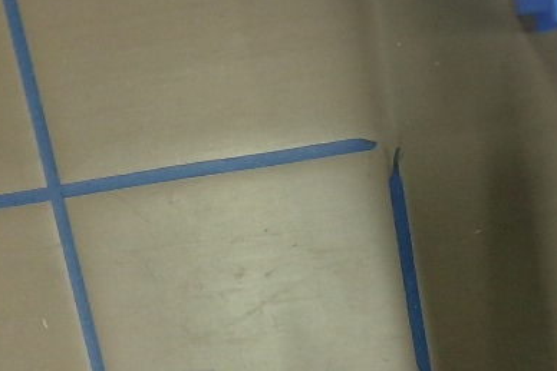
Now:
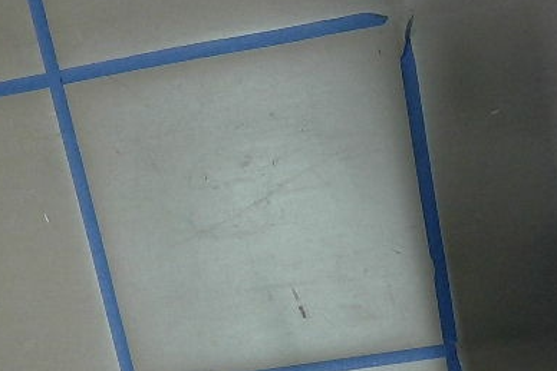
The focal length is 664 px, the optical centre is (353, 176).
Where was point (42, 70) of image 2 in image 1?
[43, 185]
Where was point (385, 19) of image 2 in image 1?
[374, 144]
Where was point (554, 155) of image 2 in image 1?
[533, 272]
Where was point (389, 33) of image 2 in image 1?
[378, 158]
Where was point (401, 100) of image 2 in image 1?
[389, 219]
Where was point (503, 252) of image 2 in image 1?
[484, 361]
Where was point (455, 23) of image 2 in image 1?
[441, 149]
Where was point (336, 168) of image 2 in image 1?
[327, 281]
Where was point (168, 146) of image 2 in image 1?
[165, 258]
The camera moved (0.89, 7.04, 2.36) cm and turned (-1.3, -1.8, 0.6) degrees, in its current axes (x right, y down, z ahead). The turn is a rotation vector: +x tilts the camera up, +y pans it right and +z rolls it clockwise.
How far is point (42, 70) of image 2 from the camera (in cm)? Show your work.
Same point in image 1: (43, 185)
Lens distortion: small
With the camera's turn undone = (43, 185) rotated by (1.3, 1.8, -0.6) degrees = (68, 173)
Disparity in y = 173 − 70 = 103 px
Pixels from centre = 173 − 176 = -3 px
Depth = (focal length × move down − pixels from centre × move ahead) / disparity = (664 × 7.04 − (-3) × 2.36) / 103 = (4674.56 − (-7.08)) / 103 = 4681.64 / 103 = 45.5 cm
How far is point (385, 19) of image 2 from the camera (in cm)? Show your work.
Same point in image 1: (374, 144)
Lens distortion: small
With the camera's turn undone = (374, 144) rotated by (1.3, 1.8, -0.6) degrees = (395, 128)
Disparity in y = 128 − 19 = 109 px
Pixels from centre = 128 − 176 = -48 px
Depth = (focal length × move down − pixels from centre × move ahead) / disparity = (664 × 7.04 − (-48) × 2.36) / 109 = (4674.56 − (-113.28)) / 109 = 4787.84 / 109 = 43.9 cm
